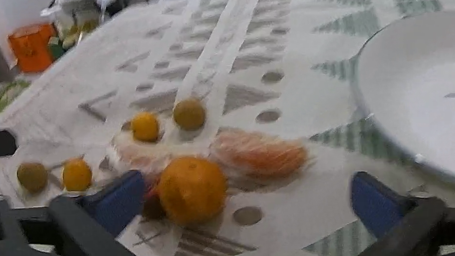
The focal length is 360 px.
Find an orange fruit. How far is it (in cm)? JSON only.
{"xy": [192, 184], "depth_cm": 19.5}
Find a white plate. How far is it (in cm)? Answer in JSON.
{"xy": [427, 82], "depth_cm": 26.0}
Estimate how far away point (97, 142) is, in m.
0.297
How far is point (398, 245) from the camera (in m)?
0.066
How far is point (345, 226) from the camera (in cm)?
18.3
